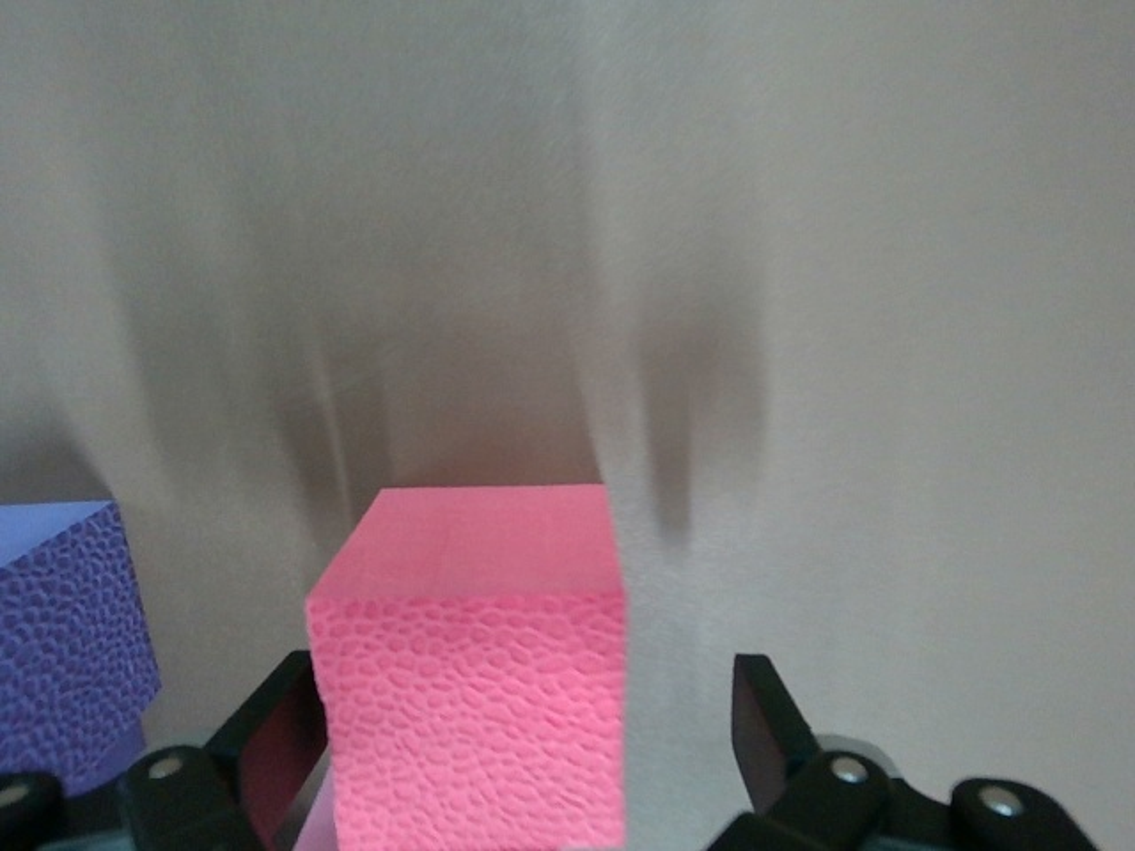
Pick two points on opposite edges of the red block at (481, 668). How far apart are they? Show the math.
Real span ~ 5.6 cm
Edges: (314, 668), (623, 668)
Span in pixels = 623 - 314 = 309 px
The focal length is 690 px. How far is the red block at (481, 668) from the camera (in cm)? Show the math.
Depth = focal length * real span / span in pixels = 690 * 5.6 / 309 = 12.5 cm
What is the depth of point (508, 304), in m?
0.173
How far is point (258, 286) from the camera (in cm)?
17.0
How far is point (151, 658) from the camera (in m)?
0.194
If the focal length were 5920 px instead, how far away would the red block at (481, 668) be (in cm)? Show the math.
Depth = focal length * real span / span in pixels = 5920 * 5.6 / 309 = 107.3 cm
